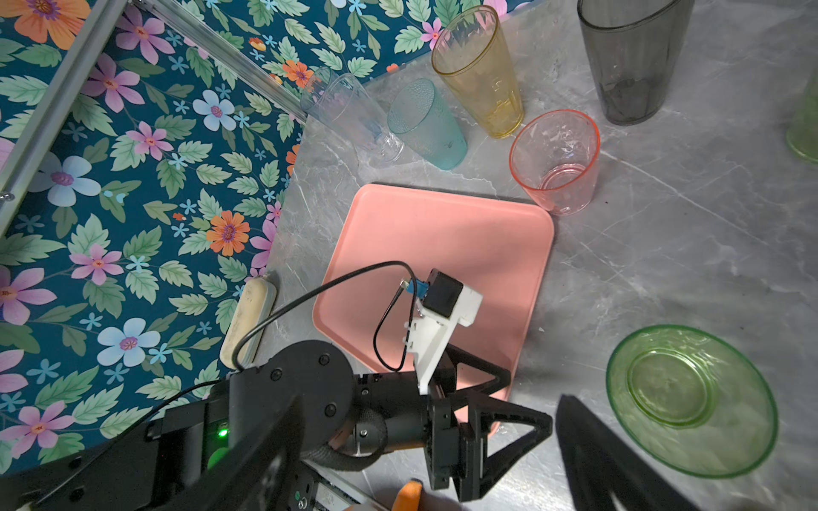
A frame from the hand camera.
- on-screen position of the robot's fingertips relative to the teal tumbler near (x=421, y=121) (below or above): below
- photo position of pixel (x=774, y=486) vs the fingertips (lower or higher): lower
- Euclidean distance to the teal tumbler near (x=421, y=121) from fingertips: 33.1 cm
